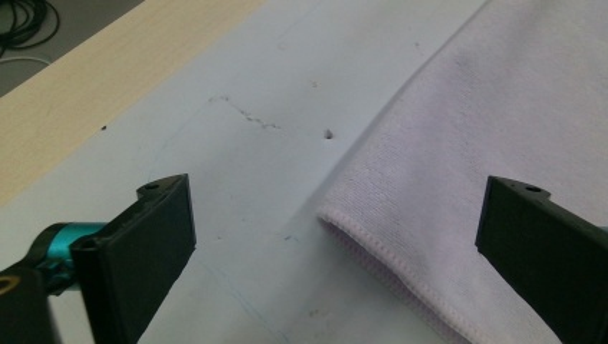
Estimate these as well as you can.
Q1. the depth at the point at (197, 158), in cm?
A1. approx. 16.3 cm

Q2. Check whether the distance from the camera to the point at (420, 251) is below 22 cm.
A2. yes

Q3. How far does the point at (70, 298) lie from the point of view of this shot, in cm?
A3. approx. 13.7 cm

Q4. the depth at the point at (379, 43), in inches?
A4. approx. 7.5 in

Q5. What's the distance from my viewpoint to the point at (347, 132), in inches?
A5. approx. 6.7 in

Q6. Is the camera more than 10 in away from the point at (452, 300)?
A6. no

